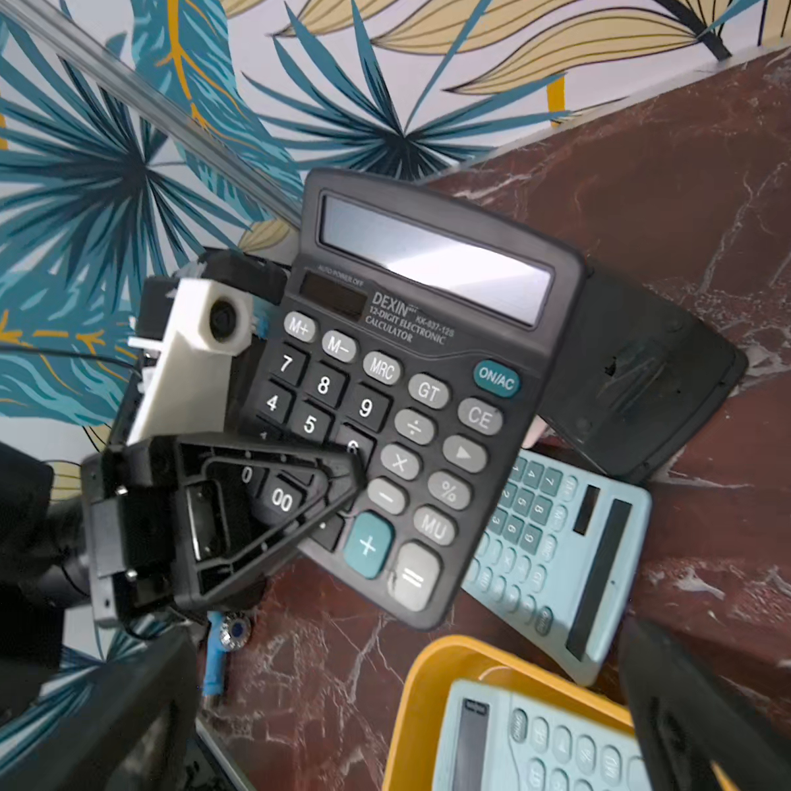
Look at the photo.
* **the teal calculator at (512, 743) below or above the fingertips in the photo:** Below.
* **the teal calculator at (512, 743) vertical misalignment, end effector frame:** 9.3 in down.
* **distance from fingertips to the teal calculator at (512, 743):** 10.5 in.
